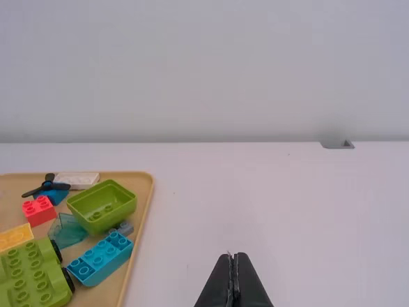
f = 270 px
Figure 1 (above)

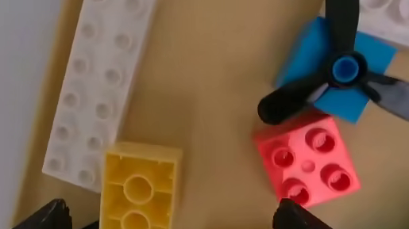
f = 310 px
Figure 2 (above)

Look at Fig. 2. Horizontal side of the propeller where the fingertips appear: left
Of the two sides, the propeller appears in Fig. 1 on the left.
